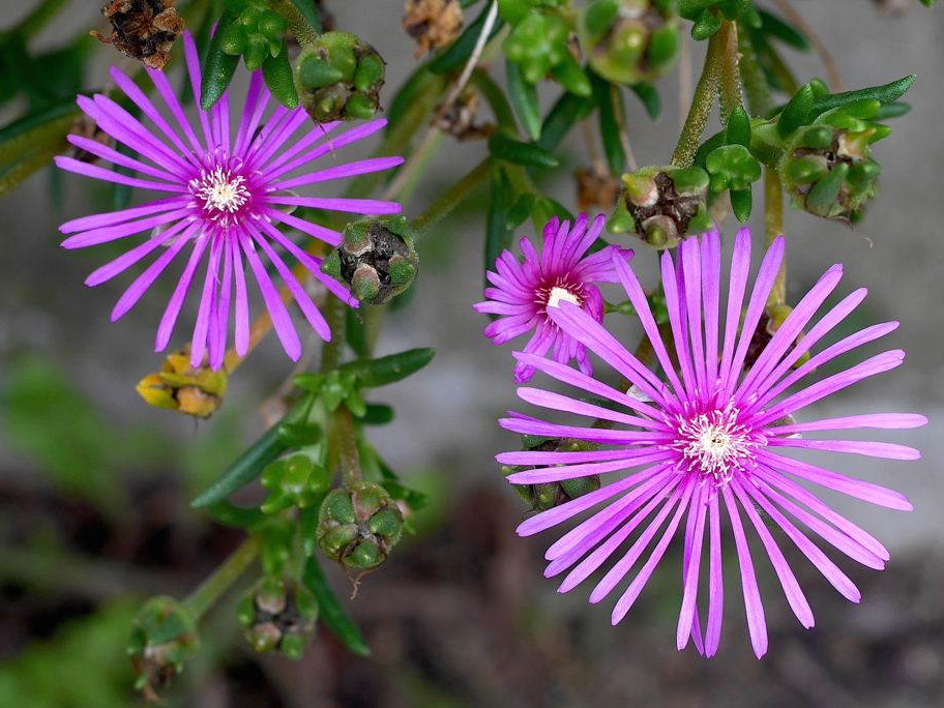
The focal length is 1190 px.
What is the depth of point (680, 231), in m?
0.12
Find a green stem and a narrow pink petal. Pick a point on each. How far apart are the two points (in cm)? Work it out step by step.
Green stem: pixel (702, 98), depth ≈ 12.7 cm
Narrow pink petal: pixel (747, 580), depth ≈ 13.1 cm
Gap in the image plane ≈ 5.2 cm
Depth gap = 13.1 − 12.7 = 0.4 cm
Straight-line distance = √(gap in the image plane² + depth gap²) = √(5.2² + 0.4²) = 5.2 cm
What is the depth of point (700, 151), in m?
0.13
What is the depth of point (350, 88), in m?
0.12
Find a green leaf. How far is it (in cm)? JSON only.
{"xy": [254, 456], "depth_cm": 14.7}
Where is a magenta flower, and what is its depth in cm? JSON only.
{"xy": [707, 439], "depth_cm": 13.3}
